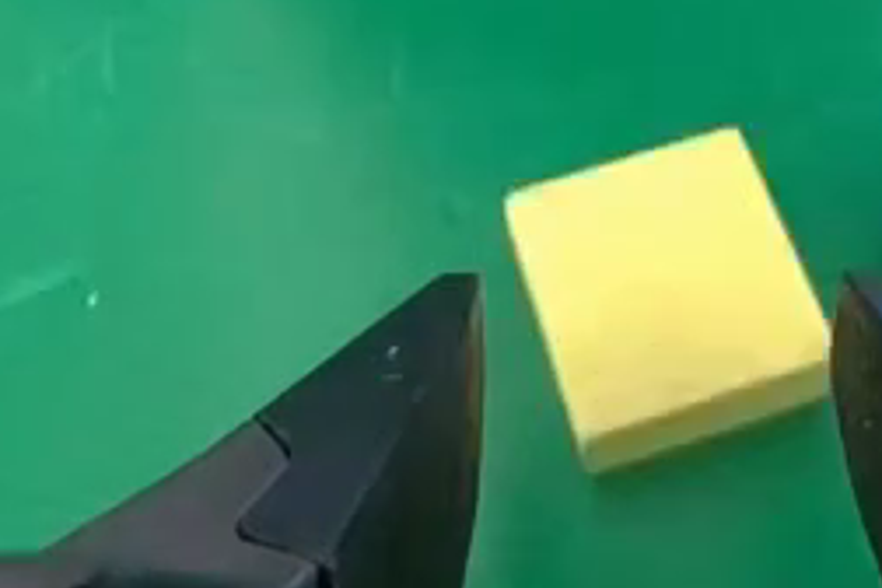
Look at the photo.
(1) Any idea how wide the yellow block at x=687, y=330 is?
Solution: around 3.0 centimetres
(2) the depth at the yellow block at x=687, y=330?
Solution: around 12.6 centimetres
